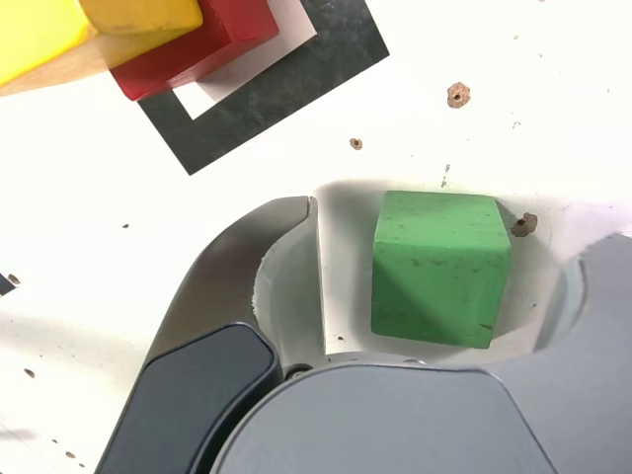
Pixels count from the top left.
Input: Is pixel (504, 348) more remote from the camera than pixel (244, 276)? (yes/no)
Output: Yes.
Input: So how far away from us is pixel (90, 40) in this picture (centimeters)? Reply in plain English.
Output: Relative to the camera, pixel (90, 40) sits at a depth of 6.8 cm.
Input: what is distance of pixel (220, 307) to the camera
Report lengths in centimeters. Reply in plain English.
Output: The estimated depth of pixel (220, 307) from the camera is 7.8 cm.
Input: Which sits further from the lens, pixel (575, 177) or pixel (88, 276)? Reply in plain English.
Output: For pixel (88, 276) versus pixel (575, 177), the deeper object is pixel (88, 276).
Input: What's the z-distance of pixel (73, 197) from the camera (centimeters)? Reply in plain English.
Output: Pixel (73, 197) is at a depth of 19.6 cm.
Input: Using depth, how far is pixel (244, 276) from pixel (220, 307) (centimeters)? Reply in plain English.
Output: Taking depth into account, pixel (244, 276) and pixel (220, 307) are 0.9 cm apart.
